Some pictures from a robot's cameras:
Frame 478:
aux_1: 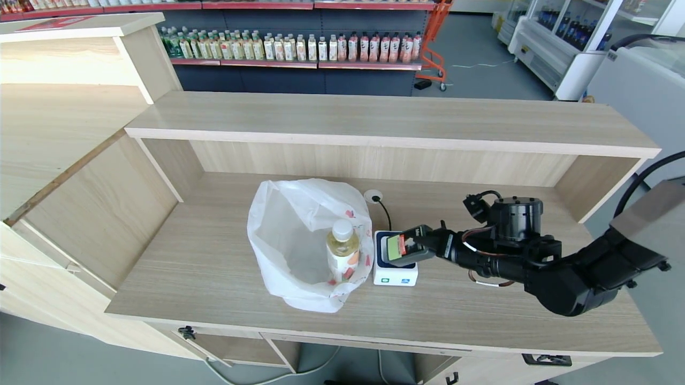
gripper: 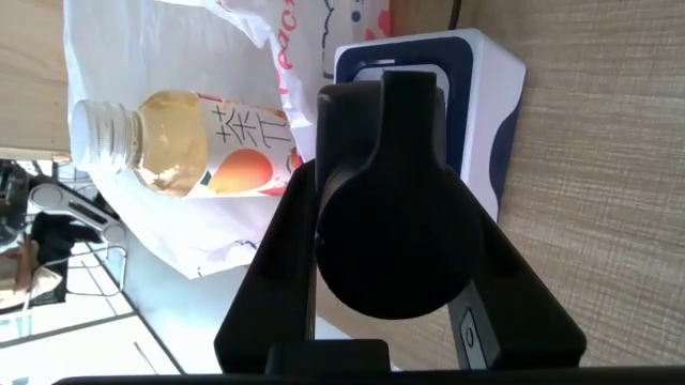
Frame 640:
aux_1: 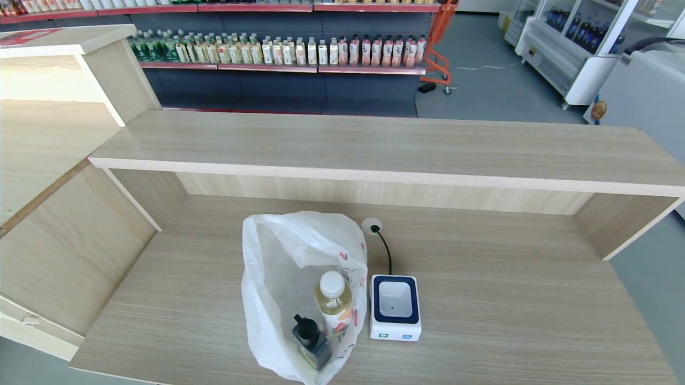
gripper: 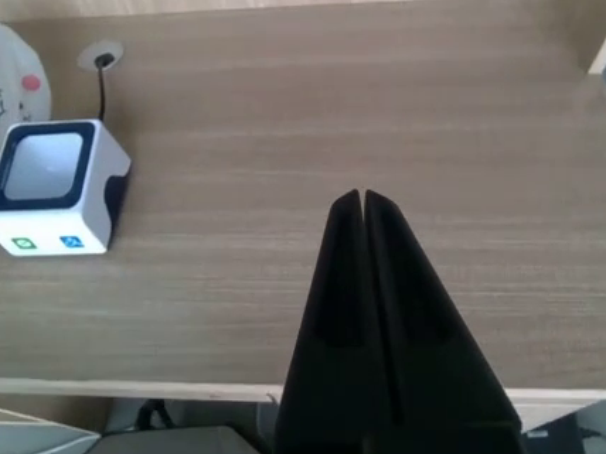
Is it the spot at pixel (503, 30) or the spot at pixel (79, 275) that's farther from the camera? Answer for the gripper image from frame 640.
Comparing how far the spot at pixel (503, 30) and the spot at pixel (79, 275) are from the camera, the farther is the spot at pixel (503, 30).
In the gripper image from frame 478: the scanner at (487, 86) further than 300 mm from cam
no
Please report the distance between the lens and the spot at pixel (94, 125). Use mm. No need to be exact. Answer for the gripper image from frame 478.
The distance from the camera to the spot at pixel (94, 125) is 179 mm.
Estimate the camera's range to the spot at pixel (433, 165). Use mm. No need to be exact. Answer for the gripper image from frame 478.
The distance between the camera and the spot at pixel (433, 165) comes out to 70 mm.
